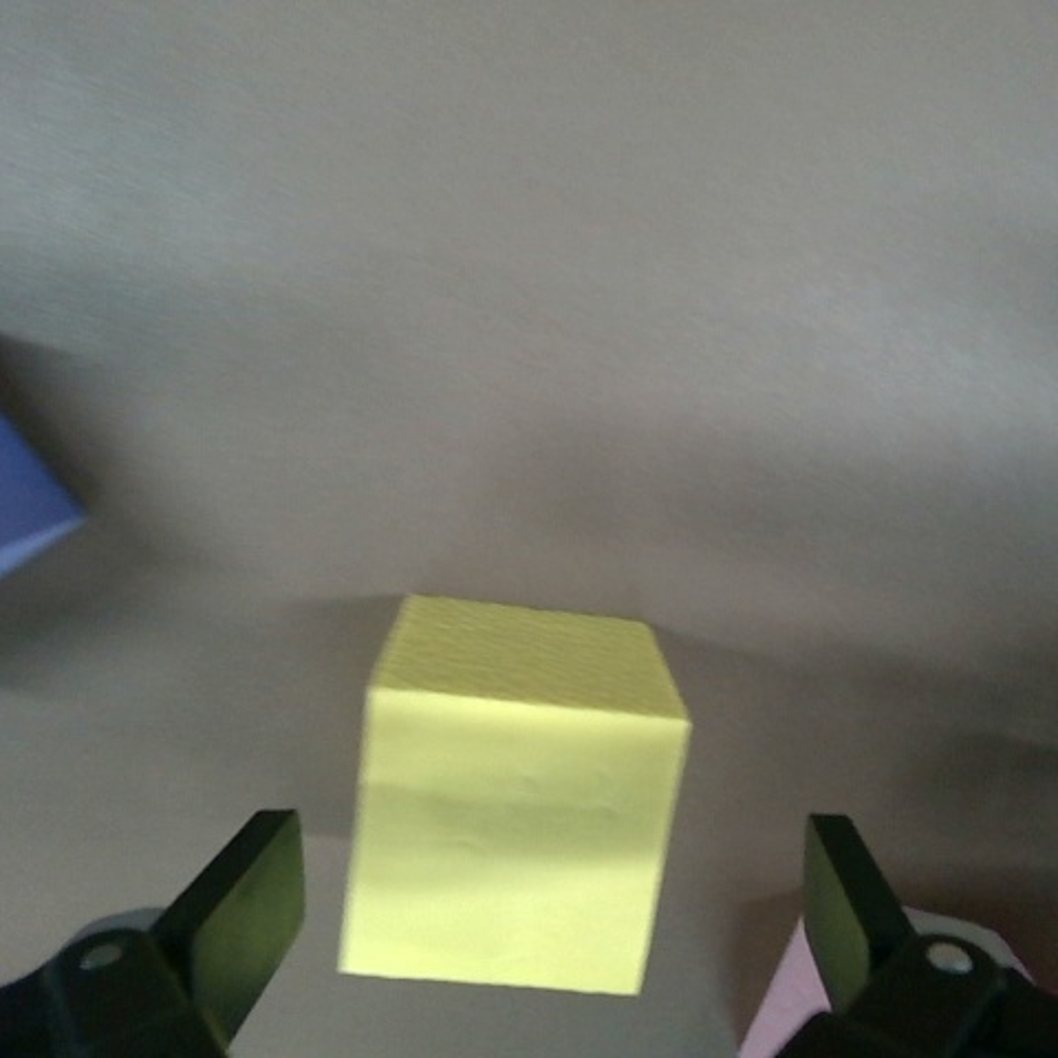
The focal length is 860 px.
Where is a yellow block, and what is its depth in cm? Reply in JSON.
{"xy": [523, 728], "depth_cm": 16.0}
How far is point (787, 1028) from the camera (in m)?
0.251
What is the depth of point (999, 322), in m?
0.211
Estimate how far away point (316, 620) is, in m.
0.213
